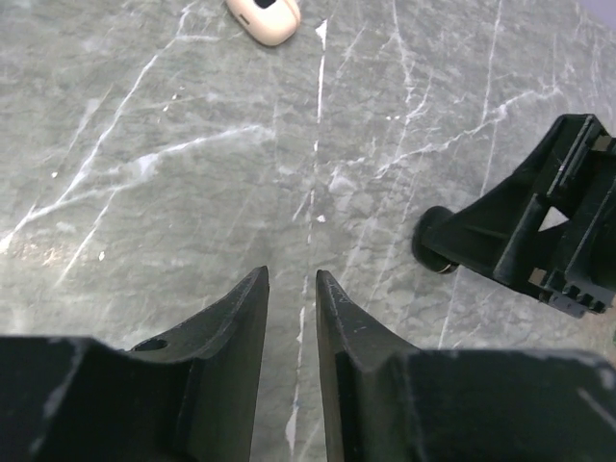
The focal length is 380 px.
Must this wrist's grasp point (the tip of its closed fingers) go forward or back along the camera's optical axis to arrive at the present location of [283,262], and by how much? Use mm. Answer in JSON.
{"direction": "forward", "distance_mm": 104}

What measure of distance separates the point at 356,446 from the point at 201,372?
2.8cm

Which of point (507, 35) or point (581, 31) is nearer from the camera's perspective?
point (507, 35)

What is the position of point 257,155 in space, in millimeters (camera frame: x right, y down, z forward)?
(-34, -54, 260)

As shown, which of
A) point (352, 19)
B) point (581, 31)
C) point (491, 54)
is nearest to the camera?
point (352, 19)

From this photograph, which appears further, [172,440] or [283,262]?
[283,262]

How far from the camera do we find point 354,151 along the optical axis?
0.991ft

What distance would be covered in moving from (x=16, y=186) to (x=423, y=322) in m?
0.283

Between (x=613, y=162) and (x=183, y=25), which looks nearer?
(x=613, y=162)

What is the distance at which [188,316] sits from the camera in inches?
8.57

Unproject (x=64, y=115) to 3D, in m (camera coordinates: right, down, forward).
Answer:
(-0.135, -0.066, 0.208)

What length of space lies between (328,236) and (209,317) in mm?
185

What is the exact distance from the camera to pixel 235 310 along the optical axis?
0.100 m

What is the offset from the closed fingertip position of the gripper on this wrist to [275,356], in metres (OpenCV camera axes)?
(-0.014, 0.060, 0.088)

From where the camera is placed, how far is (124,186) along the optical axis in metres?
0.216

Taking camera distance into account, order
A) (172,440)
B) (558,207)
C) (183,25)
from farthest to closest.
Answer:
(183,25)
(558,207)
(172,440)

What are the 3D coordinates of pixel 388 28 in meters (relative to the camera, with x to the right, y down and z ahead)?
(0.077, -0.194, 0.353)

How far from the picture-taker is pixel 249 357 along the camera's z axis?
112 mm

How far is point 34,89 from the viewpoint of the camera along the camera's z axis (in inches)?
8.00

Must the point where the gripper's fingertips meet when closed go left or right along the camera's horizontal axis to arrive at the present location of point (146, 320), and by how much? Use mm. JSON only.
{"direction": "left", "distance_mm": 82}

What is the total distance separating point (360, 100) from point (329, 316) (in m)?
0.261

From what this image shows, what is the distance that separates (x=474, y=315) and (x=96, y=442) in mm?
341

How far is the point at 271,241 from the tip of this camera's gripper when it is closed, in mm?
105

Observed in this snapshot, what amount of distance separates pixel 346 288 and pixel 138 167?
15.9 cm

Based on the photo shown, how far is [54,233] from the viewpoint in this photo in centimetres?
19.4

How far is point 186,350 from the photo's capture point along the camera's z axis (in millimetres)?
71

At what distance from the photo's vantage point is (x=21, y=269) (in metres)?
0.185
